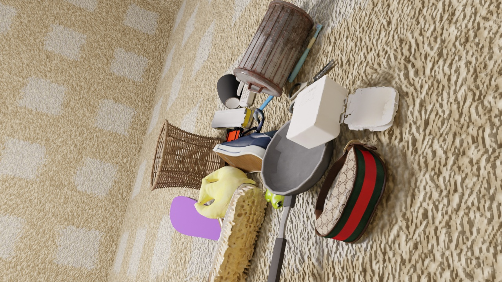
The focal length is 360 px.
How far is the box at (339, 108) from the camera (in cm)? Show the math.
Edge pixels: (292, 112), (396, 111)
Real span across the view ≈ 17.7 cm
Span in pixels = √((396 − 292)² + (112 − 111)²) = 104 px
Distance = focal length × real span ÷ span in pixels = 360 × 17.7 ÷ 104 = 61.3 cm
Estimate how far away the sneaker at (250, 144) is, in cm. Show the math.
Edge pixels: (216, 153), (262, 111)
Real span across the view ≈ 16.4 cm
Span in pixels = √((262 − 216)² + (153 − 111)²) = 62 px
Distance = focal length × real span ÷ span in pixels = 360 × 16.4 ÷ 62 = 95.2 cm
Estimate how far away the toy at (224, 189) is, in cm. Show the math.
Edge pixels: (241, 170), (199, 214)
Real span across the view ≈ 15.4 cm
Span in pixels = √((241 − 199)² + (214 − 170)²) = 61 px
Distance = focal length × real span ÷ span in pixels = 360 × 15.4 ÷ 61 = 90.9 cm
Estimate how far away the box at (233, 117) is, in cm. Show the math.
Edge pixels: (212, 119), (250, 117)
Real span across the view ≈ 12.2 cm
Span in pixels = √((250 − 212)² + (119 − 117)²) = 38 px
Distance = focal length × real span ÷ span in pixels = 360 × 12.2 ÷ 38 = 115.6 cm
